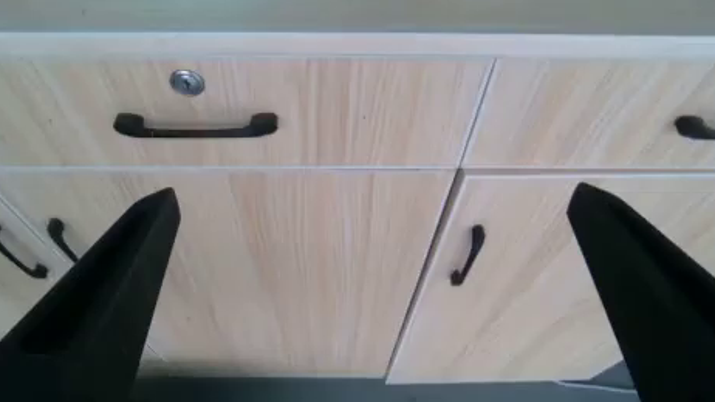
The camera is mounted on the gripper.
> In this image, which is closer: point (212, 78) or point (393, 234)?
Point (212, 78).
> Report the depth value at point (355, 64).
0.359 meters.
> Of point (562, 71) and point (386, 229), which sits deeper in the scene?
Point (386, 229).
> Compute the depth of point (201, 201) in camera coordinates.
0.497 meters.
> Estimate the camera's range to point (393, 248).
0.597 meters.
